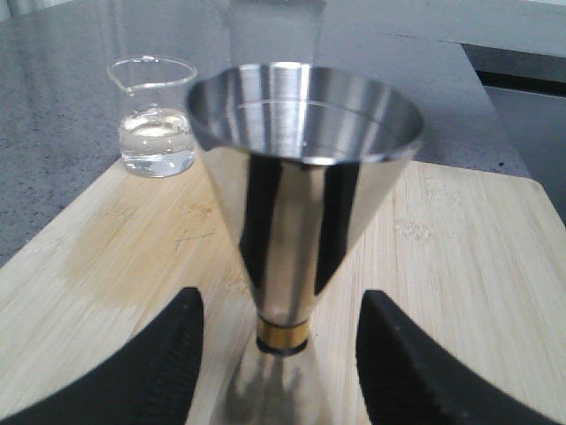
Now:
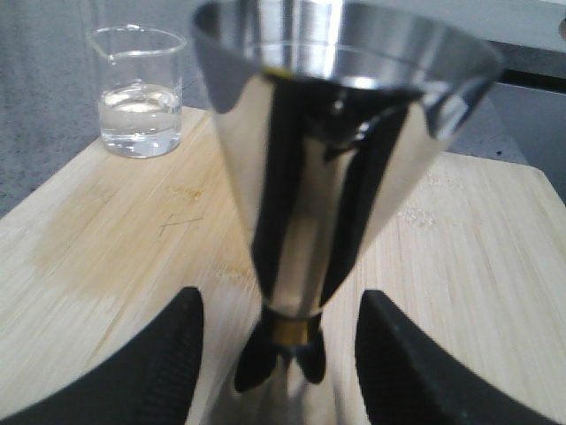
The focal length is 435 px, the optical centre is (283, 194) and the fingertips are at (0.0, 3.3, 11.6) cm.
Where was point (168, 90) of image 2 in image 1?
[182, 114]
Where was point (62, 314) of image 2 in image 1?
[90, 321]
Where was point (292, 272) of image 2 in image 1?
[278, 289]
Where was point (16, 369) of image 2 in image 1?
[52, 369]
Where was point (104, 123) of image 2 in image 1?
[124, 145]
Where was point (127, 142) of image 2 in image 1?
[145, 163]
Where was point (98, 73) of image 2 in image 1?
[118, 100]
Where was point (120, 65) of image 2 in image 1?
[138, 95]
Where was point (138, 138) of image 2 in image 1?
[155, 159]
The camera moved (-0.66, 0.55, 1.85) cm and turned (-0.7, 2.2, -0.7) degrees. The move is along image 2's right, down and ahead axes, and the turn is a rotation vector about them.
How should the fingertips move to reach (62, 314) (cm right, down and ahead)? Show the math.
In image 1: (90, 321)
Lens distortion: small
Corrected for the turn = (90, 321) rotated by (0.7, -2.2, 0.7) degrees = (69, 315)
Shift in x = 69 - 62 = 7 px, too small to triangulate
Estimated depth: about 15.6 cm
Right of the camera = (x - centre x) * depth / focal length = (62 - 283) * 15.6 / 435 = -7.9 cm
Down from the camera = (y - centre y) * depth / focal length = (314 - 194) * 15.6 / 435 = 4.3 cm
From the fingertips = (right, down, depth) - fingertips = (-7.9, 4.3, 15.6) - (0.0, 3.3, 11.6) = (-7.9, 1.0, 4.0) cm
Between the fingers? no
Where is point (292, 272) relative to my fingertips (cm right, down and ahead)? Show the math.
In image 1: (278, 289)
Lens distortion: small
Corrected for the turn = (278, 289) rotated by (0.7, -2.2, 0.7) degrees = (260, 283)
Shift in x = 260 - 292 = -32 px
Pixels from centre = 260 - 283 = -23 px
Depth = (focal length * move right - pixels from centre * move ahead) / shift = (435 * (-0.66) - (-23) * 1.85) / (-32) = (-287.1 - (-42.55)) / (-32) = -244.55 / (-32) = 7.6 cm
Right of the camera = (x - centre x) * depth / focal length = (292 - 283) * 7.6 / 435 = 0.2 cm
Down from the camera = (y - centre y) * depth / focal length = (272 - 194) * 7.6 / 435 = 1.4 cm
From the fingertips = (right, down, depth) - fingertips = (0.2, 1.4, 7.6) - (0.0, 3.3, 11.6) = (0.2, -1.9, -4.0) cm
Between the fingers? no
